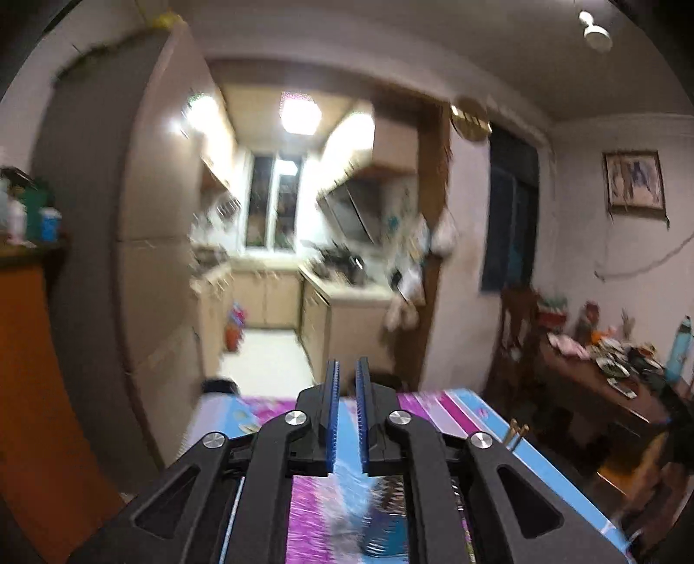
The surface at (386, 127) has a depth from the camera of 1.5 meters.
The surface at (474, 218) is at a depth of 1.5 meters.
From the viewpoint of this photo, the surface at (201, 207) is 2.8 meters away.
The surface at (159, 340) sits 0.7 meters from the camera.
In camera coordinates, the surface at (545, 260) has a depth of 1.9 meters.
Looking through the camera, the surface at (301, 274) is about 2.9 meters away.
